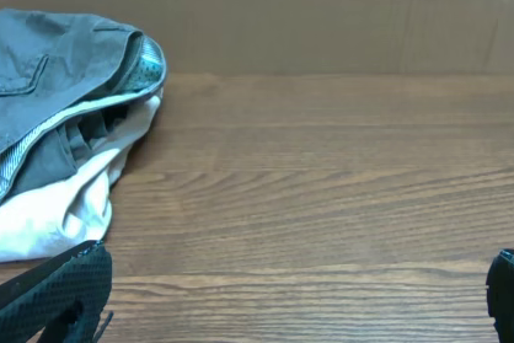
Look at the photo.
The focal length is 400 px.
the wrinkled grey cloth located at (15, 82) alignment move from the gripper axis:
273 millimetres left, then 59 millimetres down
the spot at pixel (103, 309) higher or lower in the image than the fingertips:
lower
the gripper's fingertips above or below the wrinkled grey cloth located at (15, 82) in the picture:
below
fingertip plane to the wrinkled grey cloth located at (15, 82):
283 millimetres
